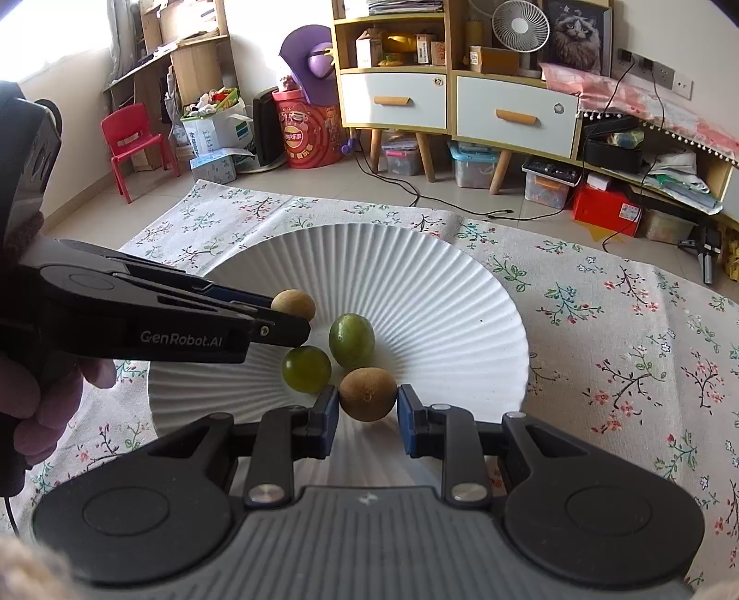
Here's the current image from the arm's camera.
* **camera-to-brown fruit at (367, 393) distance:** 137 mm
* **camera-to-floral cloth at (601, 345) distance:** 200 mm
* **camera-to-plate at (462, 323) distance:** 195 mm
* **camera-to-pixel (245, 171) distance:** 1353 mm
